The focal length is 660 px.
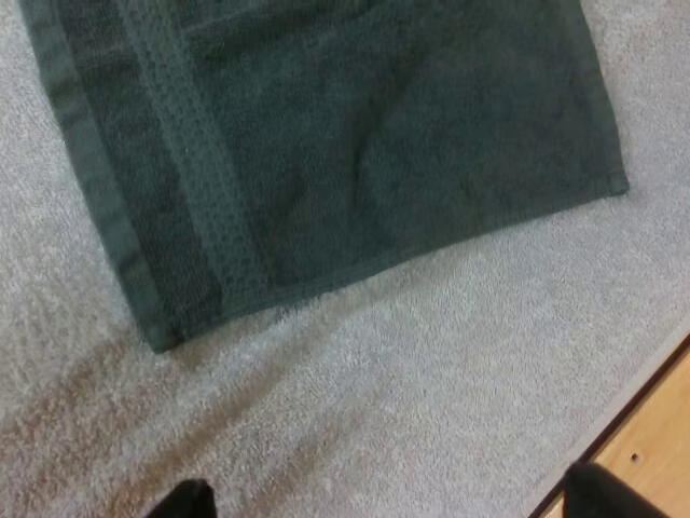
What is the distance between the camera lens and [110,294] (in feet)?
1.027

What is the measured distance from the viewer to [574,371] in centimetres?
34.8

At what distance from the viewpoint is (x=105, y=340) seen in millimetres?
311

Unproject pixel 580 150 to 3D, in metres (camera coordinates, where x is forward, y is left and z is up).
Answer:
(0.357, -0.120, 0.065)

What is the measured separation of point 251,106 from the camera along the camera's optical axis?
0.326 metres

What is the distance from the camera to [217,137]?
322 millimetres

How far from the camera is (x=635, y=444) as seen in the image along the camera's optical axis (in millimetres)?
352

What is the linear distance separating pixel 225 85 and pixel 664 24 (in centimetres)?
24.6

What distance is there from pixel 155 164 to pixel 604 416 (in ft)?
0.863

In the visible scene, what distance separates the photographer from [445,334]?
0.338 m

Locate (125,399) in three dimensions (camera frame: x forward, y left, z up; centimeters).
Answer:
(31.1, 10.9, -6.1)

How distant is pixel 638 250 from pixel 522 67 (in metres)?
0.117

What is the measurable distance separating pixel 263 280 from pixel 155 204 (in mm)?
63

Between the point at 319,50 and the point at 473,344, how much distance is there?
0.170 m

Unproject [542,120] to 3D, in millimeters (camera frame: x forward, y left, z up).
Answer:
(354, -99, 80)

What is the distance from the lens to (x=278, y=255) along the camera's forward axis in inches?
12.80

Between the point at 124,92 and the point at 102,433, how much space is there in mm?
162

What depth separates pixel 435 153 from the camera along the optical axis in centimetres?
34.3
